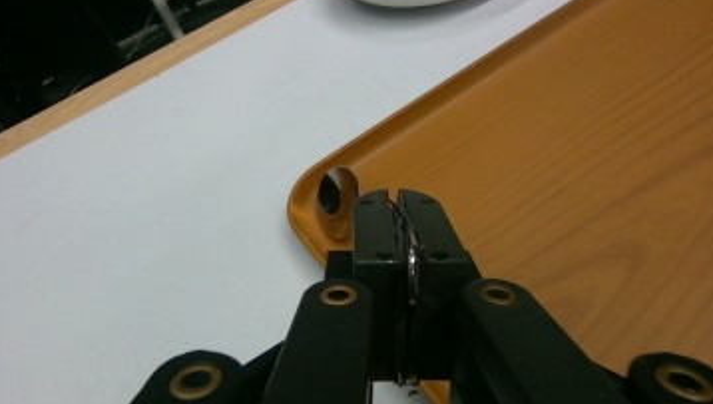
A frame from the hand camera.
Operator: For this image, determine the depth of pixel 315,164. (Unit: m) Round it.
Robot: approximately 0.25 m
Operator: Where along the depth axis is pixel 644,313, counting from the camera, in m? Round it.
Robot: approximately 0.17 m
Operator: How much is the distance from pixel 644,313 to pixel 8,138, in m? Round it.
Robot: approximately 0.54 m
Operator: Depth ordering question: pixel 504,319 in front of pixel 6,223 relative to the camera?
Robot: yes
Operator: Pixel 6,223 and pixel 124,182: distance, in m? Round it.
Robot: approximately 0.09 m
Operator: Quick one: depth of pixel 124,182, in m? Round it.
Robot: approximately 0.31 m
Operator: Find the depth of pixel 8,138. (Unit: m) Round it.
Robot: approximately 0.43 m
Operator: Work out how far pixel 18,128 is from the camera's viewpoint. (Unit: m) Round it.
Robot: approximately 0.43 m
